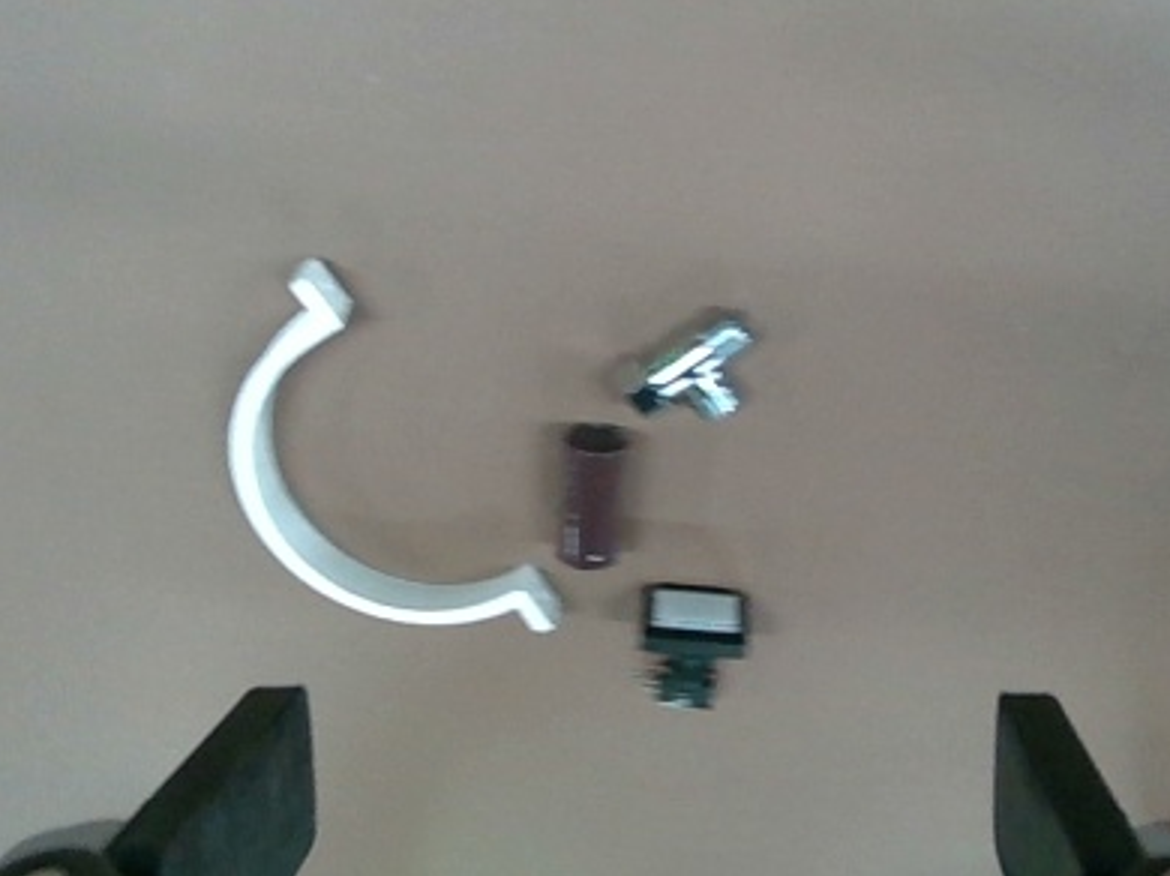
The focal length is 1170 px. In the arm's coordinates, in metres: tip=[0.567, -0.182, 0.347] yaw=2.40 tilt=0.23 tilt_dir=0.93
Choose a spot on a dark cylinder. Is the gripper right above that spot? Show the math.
Dark cylinder: pixel (592, 496)
Where the gripper would land: (680, 211)
Offset right in the picture ≈ -0.043 m
Offset up in the picture ≈ -0.125 m
Picture right, in the arm's axes = (cos(yaw), sin(yaw)) = (cos(2.40), sin(2.40)) = (-0.737, 0.675)
Picture up, in the arm's axes = (-sin(yaw), cos(yaw)) = (-0.675, -0.737)
Move = offset right × picture right + offset up × picture up = -0.043 × (-0.737, 0.675) + (-0.125) × (-0.675, -0.737) = (0.116, 0.063) m
New position = tip + move = (0.567, -0.182) + (0.116, 0.063) = (0.683, -0.119) m
Length of the move = √(0.116² + 0.063²) = 0.132 m
Lined up (within 0.02 m)? 0.132 ≥ 0.02, so no
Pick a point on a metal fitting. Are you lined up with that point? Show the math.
Metal fitting: pixel (694, 367)
Where the gripper would land: (680, 211)
Offset right in the picture ≈ 0.005 m
Offset up in the picture ≈ -0.065 m
Picture right, in the arm's axes = (cos(yaw), sin(yaw)) = (cos(2.40), sin(2.40)) = (-0.737, 0.675)
Picture up, in the arm's axes = (-sin(yaw), cos(yaw)) = (-0.675, -0.737)
Move = offset right × picture right + offset up × picture up = 0.005 × (-0.737, 0.675) + (-0.065) × (-0.675, -0.737) = (0.040, 0.051) m
New position = tip + move = (0.567, -0.182) + (0.040, 0.051) = (0.607, -0.131) m
Length of the move = √(0.040² + 0.051²) = 0.065 m
Lined up (within 0.02 m)? 0.065 ≥ 0.02, so no
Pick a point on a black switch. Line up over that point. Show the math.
Black switch: pixel (694, 637)
Where the gripper would land: (680, 211)
Offset right in the picture ≈ 0.000 m
Offset up in the picture ≈ -0.194 m
Picture right, in the arm's axes = (cos(yaw), sin(yaw)) = (cos(2.40), sin(2.40)) = (-0.737, 0.675)
Picture up, in the arm's axes = (-sin(yaw), cos(yaw)) = (-0.675, -0.737)
Move = offset right × picture right + offset up × picture up = 0.000 × (-0.737, 0.675) + (-0.194) × (-0.675, -0.737) = (0.131, 0.143) m
New position = tip + move = (0.567, -0.182) + (0.131, 0.143) = (0.698, -0.039) m
Length of the move = √(0.131² + 0.143²) = 0.194 m
Lined up already (within 0.02 m)? 0.194 ≥ 0.02, so no
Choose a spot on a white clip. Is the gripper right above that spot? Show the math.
White clip: pixel (283, 520)
Where the gripper would land: (680, 211)
Offset right in the picture ≈ -0.186 m
Offset up in the picture ≈ -0.136 m
Picture right, in the arm's axes = (cos(yaw), sin(yaw)) = (cos(2.40), sin(2.40)) = (-0.737, 0.675)
Picture up, in the arm's axes = (-sin(yaw), cos(yaw)) = (-0.675, -0.737)
Move = offset right × picture right + offset up × picture up = -0.186 × (-0.737, 0.675) + (-0.136) × (-0.675, -0.737) = (0.229, -0.025) m
New position = tip + move = (0.567, -0.182) + (0.229, -0.025) = (0.796, -0.207) m
Length of the move = √(0.229² + (-0.025)²) = 0.230 m
Lined up (within 0.02 m)? 0.230 ≥ 0.02, so no
